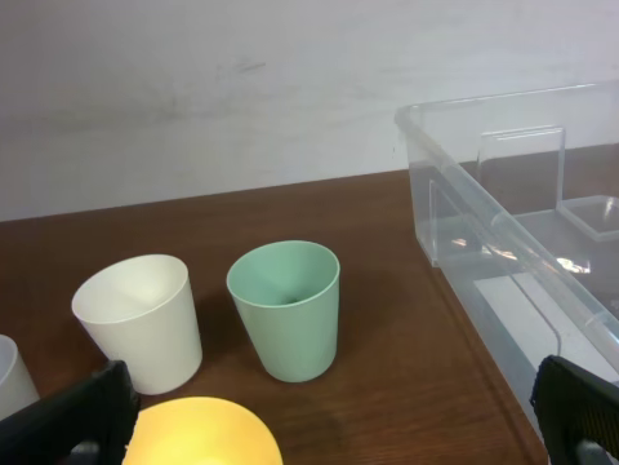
Query: In a vertically flipped version of this photo, is the white cup located at [129, 330] on the right or left?
Result: left
Query: Where, left or right, would the white cup located at [129, 330] be in a left-right mirrored copy of the picture?
Result: right
